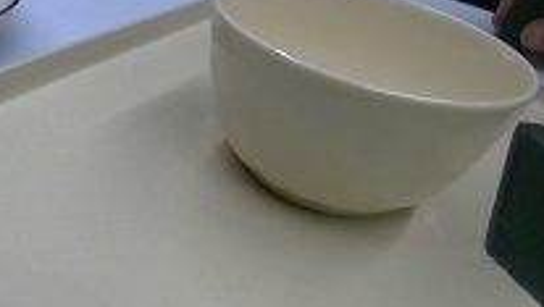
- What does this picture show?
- A cream-coloured bowl sits on a tray of a similar colour, with a dark gripper part at the edge of the view.
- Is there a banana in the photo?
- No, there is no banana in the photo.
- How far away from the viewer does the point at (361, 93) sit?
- 7 inches.
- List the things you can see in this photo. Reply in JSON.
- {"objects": ["cream bowl", "cream tray", "dark gripper finger", "part of a hand"]}
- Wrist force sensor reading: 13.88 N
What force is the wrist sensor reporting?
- 13.88 N
